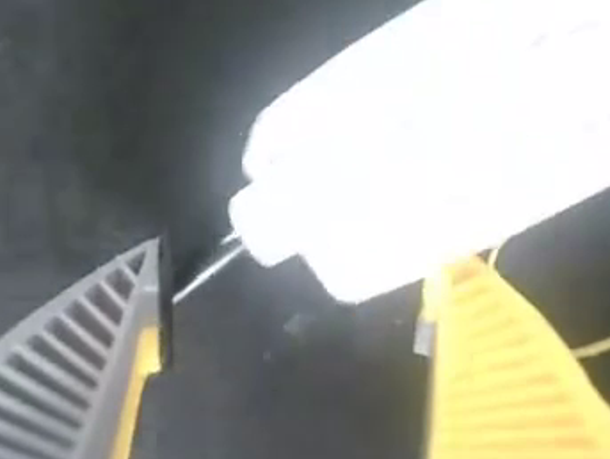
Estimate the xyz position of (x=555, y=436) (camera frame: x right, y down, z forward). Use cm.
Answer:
(2.5, 2.1, 8.6)

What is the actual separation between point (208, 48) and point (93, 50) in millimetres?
18

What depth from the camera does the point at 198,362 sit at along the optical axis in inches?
5.63

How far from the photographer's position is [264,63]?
122mm

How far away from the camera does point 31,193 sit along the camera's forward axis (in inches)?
5.05

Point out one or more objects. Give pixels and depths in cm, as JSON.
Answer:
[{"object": "glossy white block", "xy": [466, 137], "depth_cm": 10.3}]

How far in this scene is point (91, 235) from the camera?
5.20 inches

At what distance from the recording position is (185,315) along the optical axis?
0.14 m

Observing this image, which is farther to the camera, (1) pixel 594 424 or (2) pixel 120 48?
(2) pixel 120 48

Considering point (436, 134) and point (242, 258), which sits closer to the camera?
point (436, 134)

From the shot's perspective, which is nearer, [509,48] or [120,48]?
[509,48]

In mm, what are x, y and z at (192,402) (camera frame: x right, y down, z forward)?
(-20, 31, 146)

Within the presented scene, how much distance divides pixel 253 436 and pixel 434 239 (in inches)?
2.38

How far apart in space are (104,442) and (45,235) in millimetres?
48

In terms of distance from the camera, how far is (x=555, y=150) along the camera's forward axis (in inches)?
3.98

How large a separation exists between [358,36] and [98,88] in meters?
0.04

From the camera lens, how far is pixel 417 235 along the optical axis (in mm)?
109

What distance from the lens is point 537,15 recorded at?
0.10 metres
